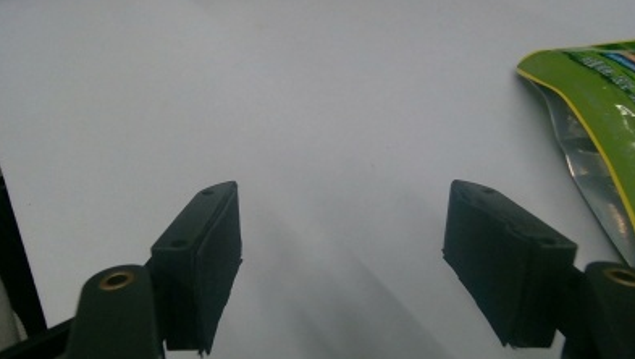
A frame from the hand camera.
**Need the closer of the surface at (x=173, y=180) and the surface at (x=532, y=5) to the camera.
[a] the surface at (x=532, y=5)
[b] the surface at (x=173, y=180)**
b

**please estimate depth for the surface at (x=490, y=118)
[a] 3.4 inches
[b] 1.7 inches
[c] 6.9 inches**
c

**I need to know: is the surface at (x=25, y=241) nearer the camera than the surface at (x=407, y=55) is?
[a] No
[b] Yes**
b

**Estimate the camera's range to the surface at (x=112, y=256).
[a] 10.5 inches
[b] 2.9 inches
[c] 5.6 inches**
c

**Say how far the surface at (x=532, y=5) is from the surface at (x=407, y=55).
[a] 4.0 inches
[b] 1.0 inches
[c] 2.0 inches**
a

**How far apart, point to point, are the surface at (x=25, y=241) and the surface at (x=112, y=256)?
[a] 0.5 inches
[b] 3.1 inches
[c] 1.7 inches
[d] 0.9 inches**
c

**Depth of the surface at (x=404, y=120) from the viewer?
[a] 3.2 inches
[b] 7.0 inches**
b

